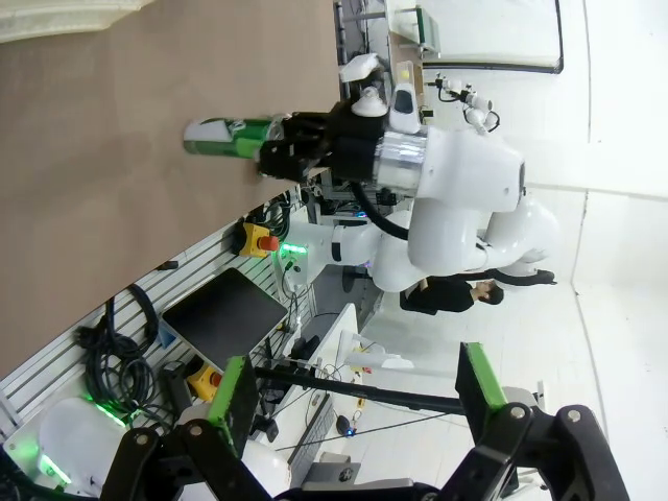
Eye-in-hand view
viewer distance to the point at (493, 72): 379cm
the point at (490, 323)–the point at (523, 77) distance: 287cm
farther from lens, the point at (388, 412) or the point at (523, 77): The point at (523, 77)
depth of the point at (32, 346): 33cm
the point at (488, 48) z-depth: 367cm
